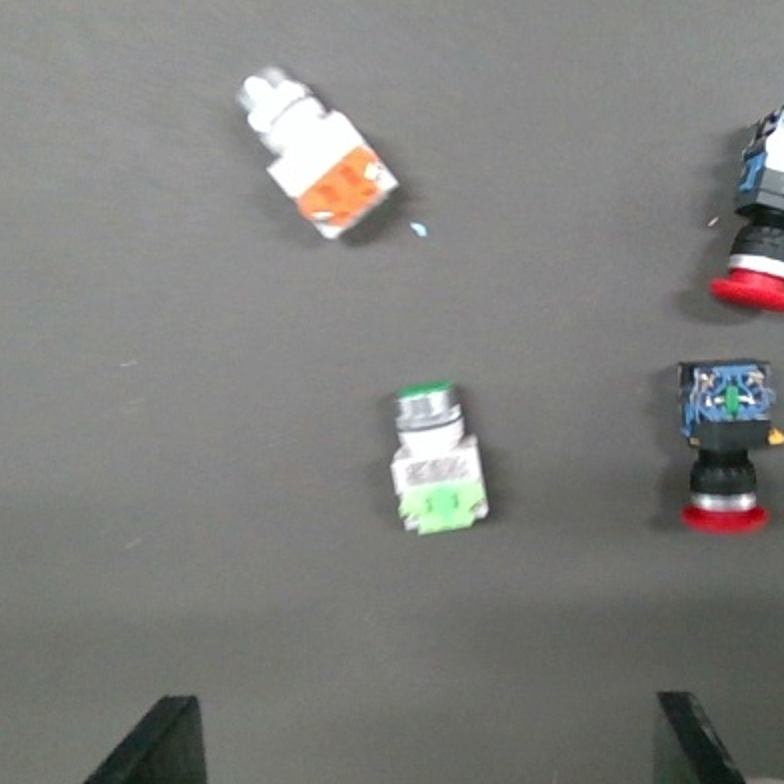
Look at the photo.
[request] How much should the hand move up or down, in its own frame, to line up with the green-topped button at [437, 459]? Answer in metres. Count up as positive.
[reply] 0.044
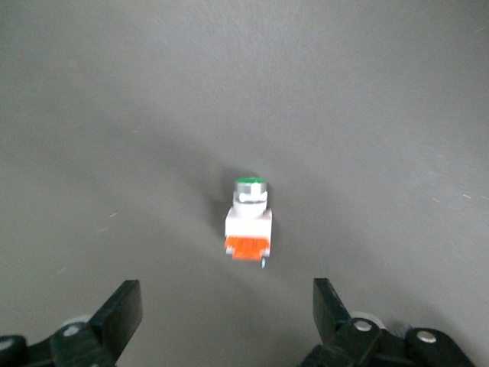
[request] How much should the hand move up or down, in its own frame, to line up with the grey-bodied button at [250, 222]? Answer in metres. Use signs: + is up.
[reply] 0.027
